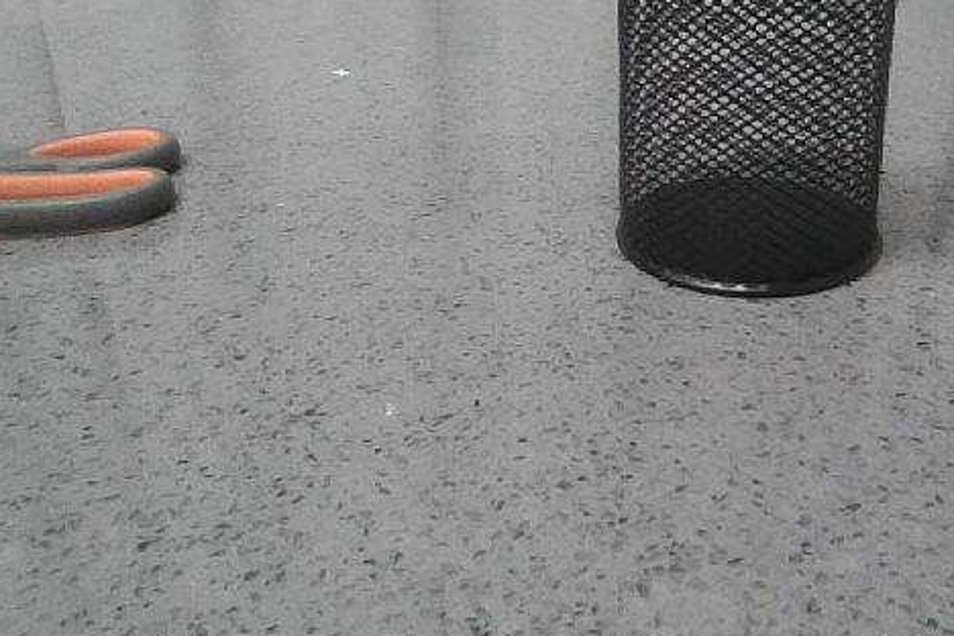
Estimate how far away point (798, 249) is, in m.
0.275
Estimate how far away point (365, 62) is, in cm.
68.5
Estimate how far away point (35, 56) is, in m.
0.681
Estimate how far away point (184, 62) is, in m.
0.694
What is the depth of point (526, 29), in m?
0.683
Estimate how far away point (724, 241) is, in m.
0.276
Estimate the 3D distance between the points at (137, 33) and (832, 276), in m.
0.581
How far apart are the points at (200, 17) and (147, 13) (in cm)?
3.3
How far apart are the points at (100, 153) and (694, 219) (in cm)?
23.6
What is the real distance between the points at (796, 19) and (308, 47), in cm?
55.9
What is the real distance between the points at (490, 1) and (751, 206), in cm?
48.9
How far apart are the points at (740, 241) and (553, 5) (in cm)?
44.1
